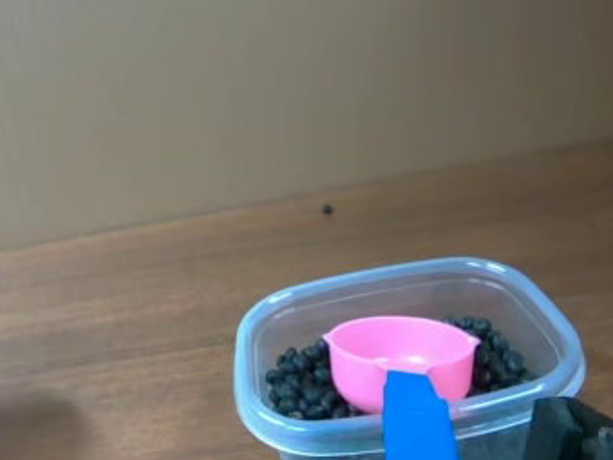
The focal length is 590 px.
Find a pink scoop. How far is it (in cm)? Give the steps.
Position in the image: (380, 345)
Opposite edges: (331, 371), (474, 349)
Apparent span = sqrt((474 - 331)**2 + (371 - 349)**2) = 145 px
Actual span ~ 7.2 cm
Depth = focal length * actual span / apparent span = 590 * 7.2 / 145 = 29.3 cm
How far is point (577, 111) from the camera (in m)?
0.62
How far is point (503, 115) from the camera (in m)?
0.62
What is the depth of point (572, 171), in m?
0.58
